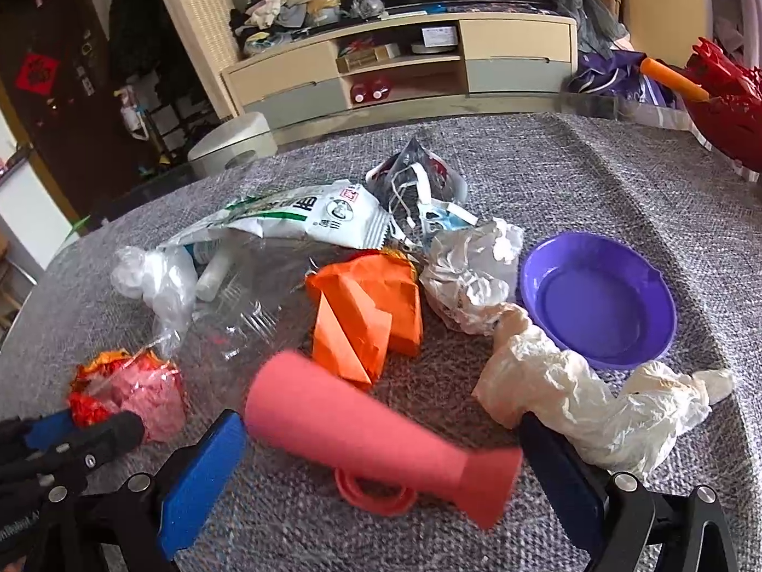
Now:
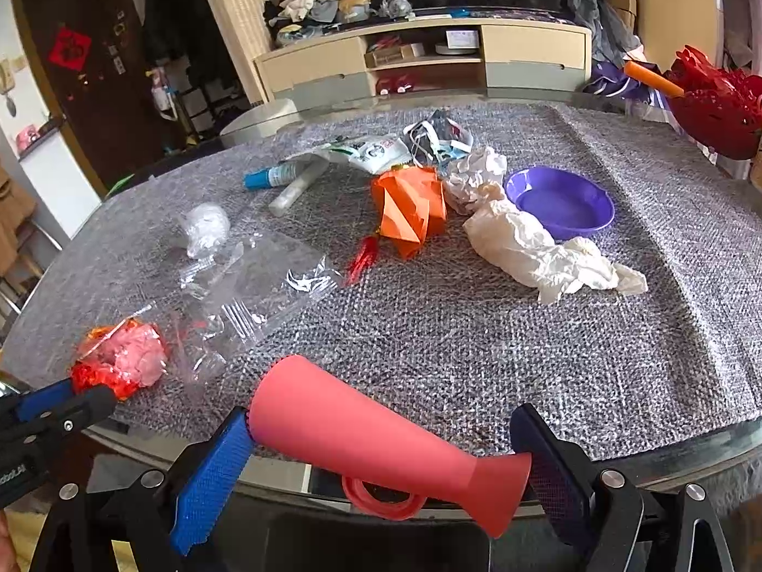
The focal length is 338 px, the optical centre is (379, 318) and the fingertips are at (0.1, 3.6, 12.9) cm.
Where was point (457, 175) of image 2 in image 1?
[448, 263]
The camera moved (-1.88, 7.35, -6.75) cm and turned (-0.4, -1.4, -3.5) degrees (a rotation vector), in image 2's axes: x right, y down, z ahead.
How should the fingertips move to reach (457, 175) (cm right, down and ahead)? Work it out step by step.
Match in image 1: (448, 263)
Lens distortion: too large to triangulate
Estimated depth ≈ 20.4 cm
Right of the camera ≈ 5.2 cm
Down from the camera ≈ -9.5 cm
Offset = (right, down, depth) - fingertips = (5.2, -9.5, 20.4) - (0.1, 3.6, 12.9) = (5.1, -13.1, 7.5) cm
Between the fingers? no
